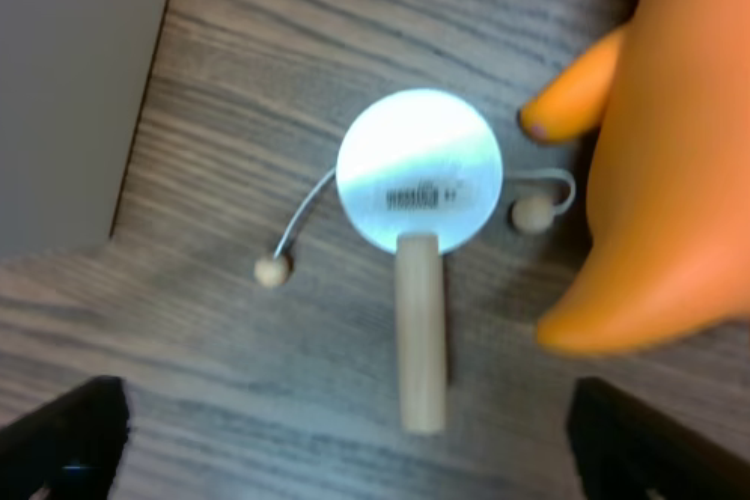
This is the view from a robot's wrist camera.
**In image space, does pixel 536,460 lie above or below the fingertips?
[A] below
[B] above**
[A] below

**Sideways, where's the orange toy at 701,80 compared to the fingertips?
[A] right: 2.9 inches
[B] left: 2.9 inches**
[A] right: 2.9 inches

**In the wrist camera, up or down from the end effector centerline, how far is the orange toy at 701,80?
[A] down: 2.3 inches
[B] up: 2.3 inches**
[B] up: 2.3 inches

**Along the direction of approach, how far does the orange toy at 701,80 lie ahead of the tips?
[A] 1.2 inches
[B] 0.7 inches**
[A] 1.2 inches

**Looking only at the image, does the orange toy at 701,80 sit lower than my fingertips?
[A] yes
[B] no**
[B] no

